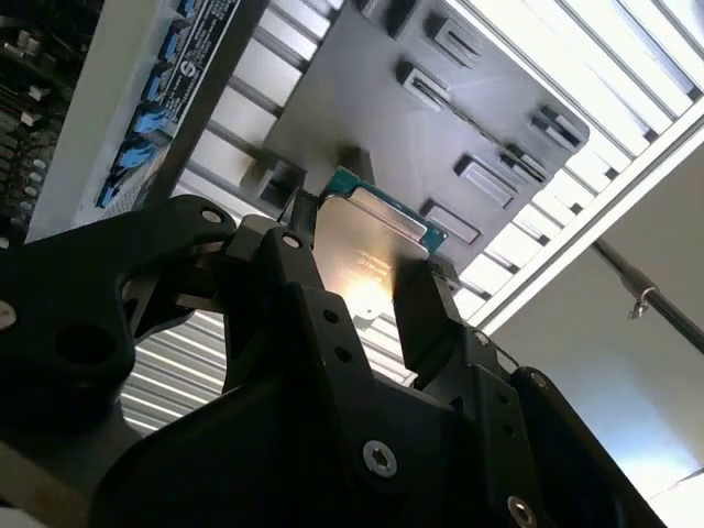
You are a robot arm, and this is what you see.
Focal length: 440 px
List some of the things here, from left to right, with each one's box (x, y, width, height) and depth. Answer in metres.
- white slatted rack: [123, 0, 581, 433], 0.336 m
- gray plastic tray: [265, 0, 323, 271], 0.327 m
- metal rod: [594, 239, 110, 114], 0.553 m

